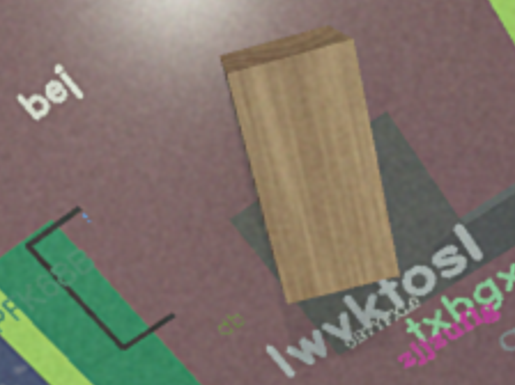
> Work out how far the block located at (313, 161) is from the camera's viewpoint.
0.139 m
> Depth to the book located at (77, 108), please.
0.149 m
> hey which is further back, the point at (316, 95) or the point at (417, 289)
The point at (417, 289)
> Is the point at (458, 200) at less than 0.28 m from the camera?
Yes
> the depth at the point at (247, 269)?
0.170 m
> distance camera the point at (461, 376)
0.190 m
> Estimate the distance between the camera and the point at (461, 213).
0.172 m
